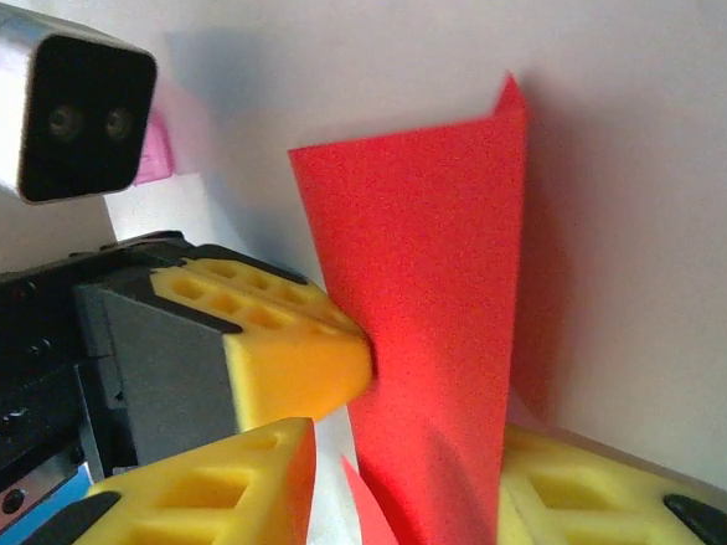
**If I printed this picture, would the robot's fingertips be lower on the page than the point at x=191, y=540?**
no

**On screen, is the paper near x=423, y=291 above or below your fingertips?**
above

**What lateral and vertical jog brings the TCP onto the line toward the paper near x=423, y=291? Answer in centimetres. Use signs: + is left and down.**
-0.7, -2.3

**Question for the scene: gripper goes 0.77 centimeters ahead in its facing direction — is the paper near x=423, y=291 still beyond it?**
yes

